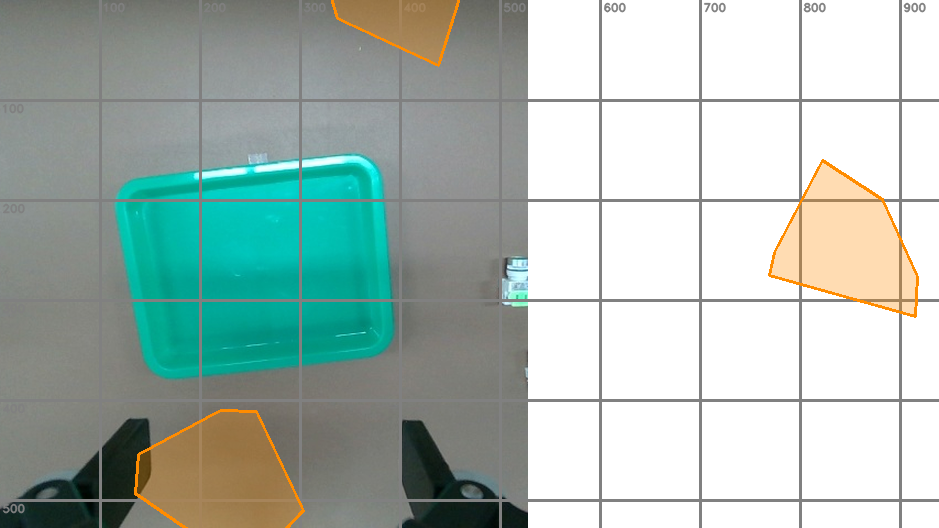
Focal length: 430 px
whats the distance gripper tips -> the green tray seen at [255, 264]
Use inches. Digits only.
16.3
